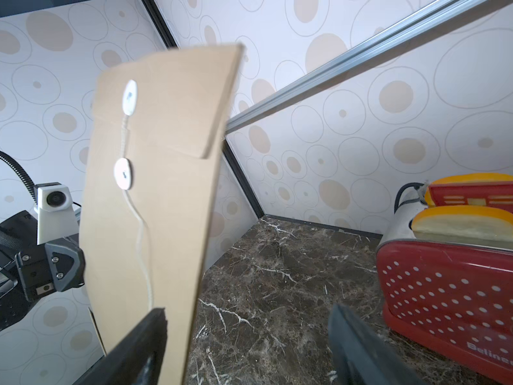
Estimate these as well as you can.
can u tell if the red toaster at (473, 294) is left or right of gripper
right
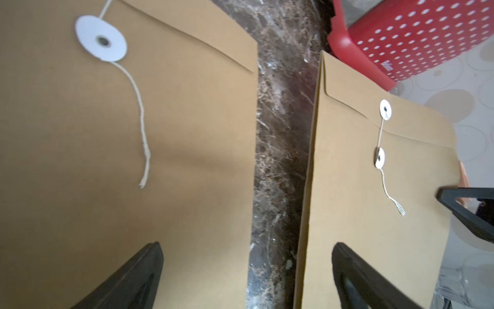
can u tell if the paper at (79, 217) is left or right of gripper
left
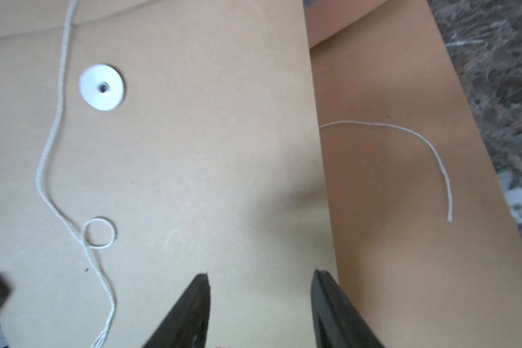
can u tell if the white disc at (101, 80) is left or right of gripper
left
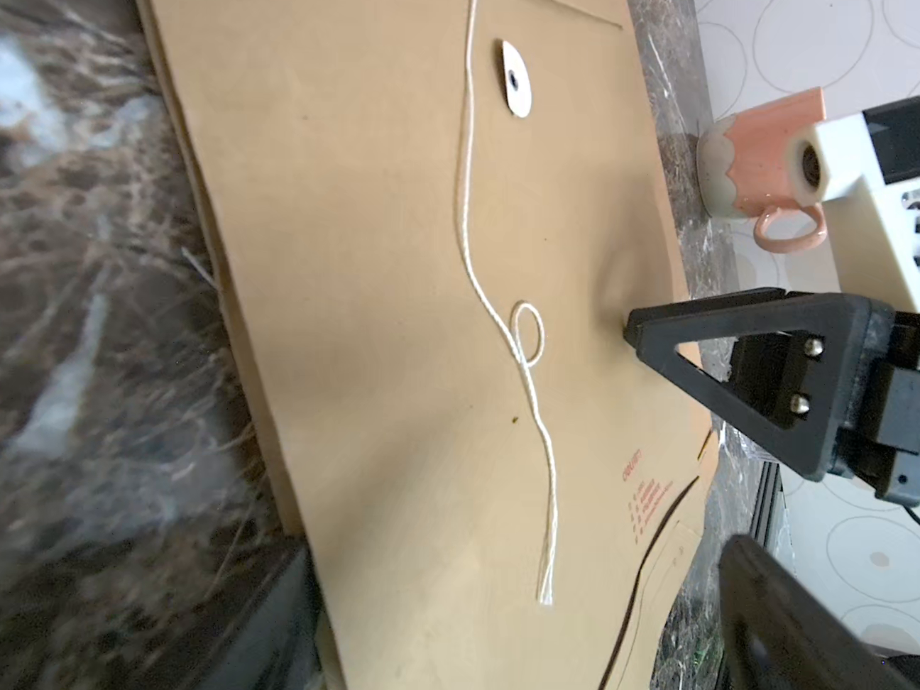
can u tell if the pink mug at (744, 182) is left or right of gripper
right
